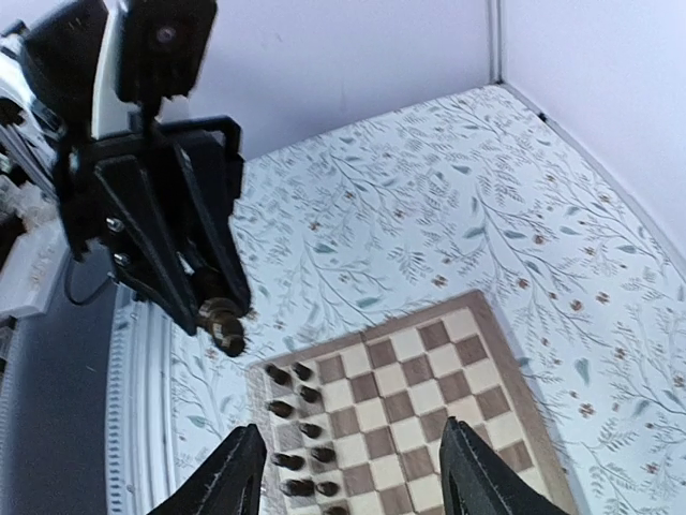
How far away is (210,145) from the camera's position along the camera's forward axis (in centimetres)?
15.1

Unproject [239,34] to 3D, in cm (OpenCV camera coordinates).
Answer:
(-18.6, -38.8, 54.8)

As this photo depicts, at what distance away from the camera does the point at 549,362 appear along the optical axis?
34.7 centimetres

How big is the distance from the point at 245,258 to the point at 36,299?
1.792 feet

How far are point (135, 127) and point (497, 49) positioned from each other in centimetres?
76.8

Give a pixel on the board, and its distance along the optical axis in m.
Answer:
[456, 380], 0.342 m

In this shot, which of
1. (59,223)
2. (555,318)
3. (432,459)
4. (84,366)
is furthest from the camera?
(59,223)

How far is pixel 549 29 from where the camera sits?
48.5cm

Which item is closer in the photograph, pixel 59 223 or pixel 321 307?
pixel 321 307

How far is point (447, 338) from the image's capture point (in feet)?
1.214

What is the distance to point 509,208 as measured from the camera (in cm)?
48.0

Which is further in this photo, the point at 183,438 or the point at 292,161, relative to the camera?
the point at 292,161

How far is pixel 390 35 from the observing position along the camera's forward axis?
0.616m

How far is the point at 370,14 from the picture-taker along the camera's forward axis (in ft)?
1.884

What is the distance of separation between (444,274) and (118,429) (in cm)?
49.9

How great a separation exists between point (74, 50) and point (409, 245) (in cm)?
42.9

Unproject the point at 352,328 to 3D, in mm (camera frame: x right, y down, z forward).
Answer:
(9, 88, 432)

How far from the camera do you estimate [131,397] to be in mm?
436
